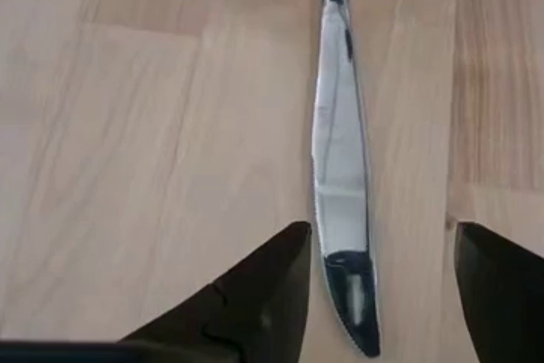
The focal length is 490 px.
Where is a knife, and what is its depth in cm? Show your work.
Position in the image: (339, 154)
Opposite edges: (313, 123), (363, 120)
Apparent size = sqrt((363 - 313)^2 + (123 - 120)^2) = 50 px
Physical size: about 1.8 cm
Distance = focal length * physical size / apparent size = 490 * 1.8 / 50 = 17.6 cm
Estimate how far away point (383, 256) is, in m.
0.160
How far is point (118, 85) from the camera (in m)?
0.172
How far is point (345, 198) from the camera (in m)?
0.165
